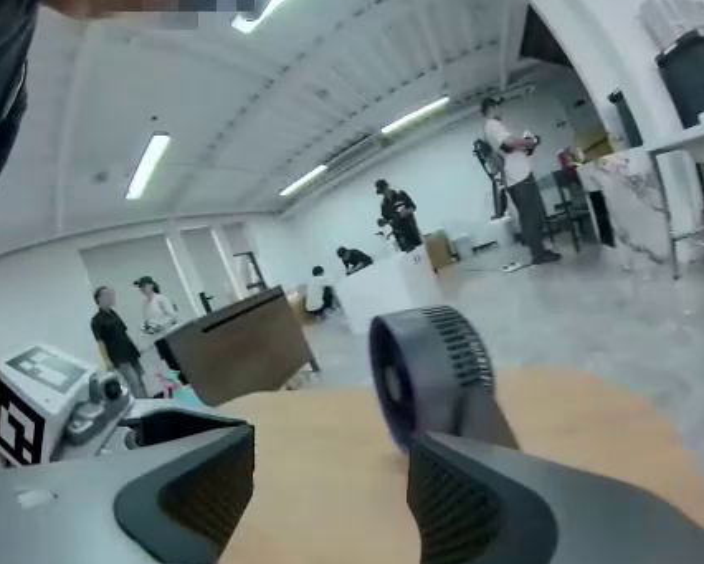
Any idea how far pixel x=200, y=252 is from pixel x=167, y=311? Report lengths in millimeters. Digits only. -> 2090
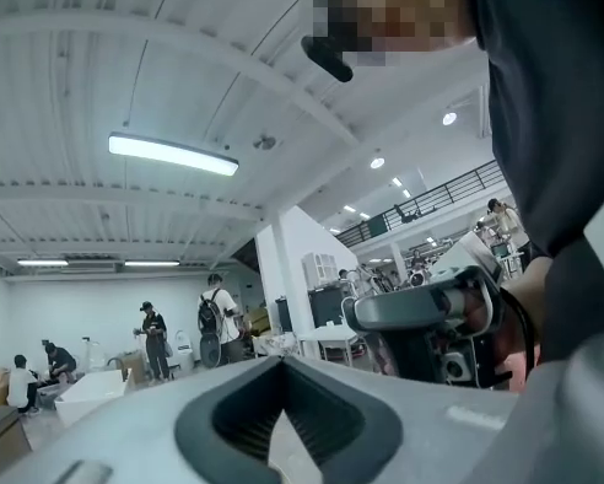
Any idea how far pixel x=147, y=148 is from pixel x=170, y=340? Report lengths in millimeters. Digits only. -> 4468
